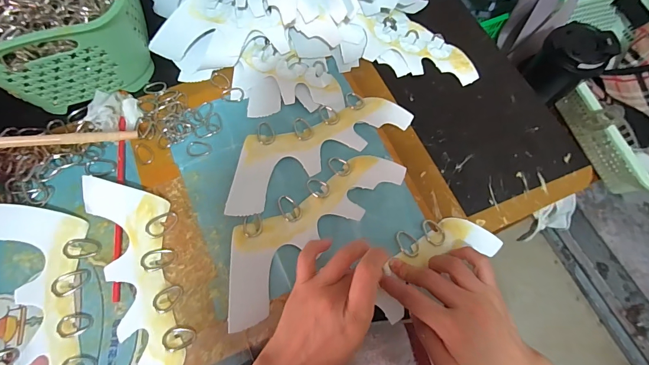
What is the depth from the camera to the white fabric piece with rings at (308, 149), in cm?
40.8
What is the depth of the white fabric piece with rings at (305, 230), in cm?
36.8
